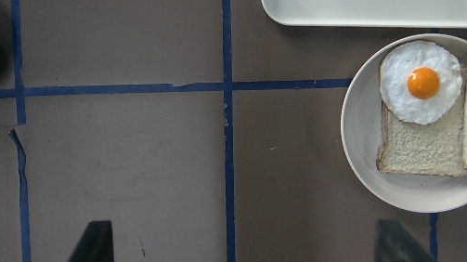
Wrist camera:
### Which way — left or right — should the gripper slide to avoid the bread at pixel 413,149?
Left.

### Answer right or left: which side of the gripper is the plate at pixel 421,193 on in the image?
Right.

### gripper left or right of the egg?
Left.

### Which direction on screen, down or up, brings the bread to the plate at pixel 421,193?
Down.

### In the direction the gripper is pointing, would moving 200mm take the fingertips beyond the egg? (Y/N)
N.

